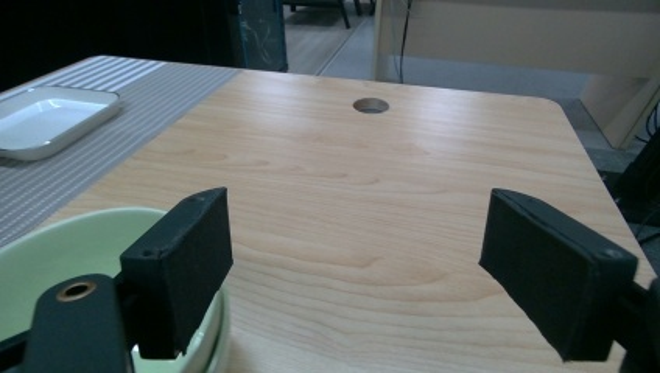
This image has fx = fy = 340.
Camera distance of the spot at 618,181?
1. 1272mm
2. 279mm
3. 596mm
1
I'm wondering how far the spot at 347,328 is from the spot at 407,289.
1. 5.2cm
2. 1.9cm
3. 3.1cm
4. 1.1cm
1
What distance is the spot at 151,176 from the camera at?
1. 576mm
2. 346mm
2
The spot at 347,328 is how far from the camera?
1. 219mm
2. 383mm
1
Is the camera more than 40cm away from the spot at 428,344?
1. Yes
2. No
2
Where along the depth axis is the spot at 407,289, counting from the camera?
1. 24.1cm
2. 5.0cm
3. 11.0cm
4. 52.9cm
1
